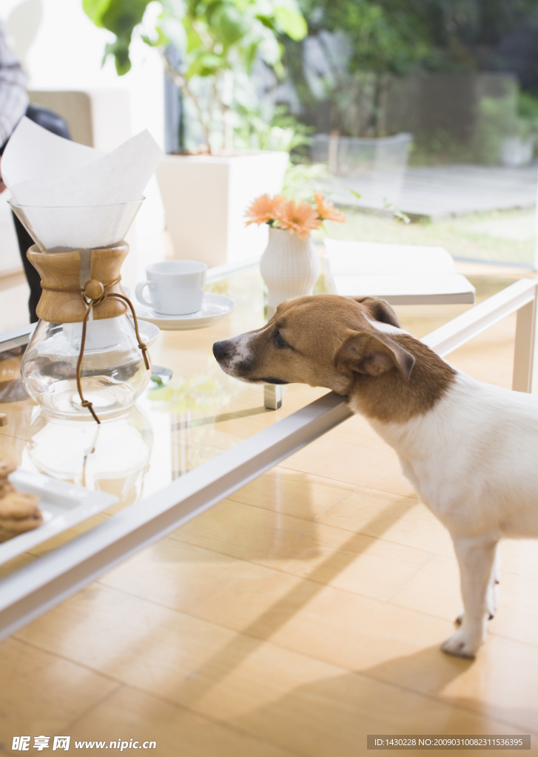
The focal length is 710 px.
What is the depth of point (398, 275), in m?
1.537
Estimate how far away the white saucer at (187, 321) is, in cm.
134.3
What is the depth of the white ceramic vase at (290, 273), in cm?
146.2
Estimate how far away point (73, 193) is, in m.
0.905
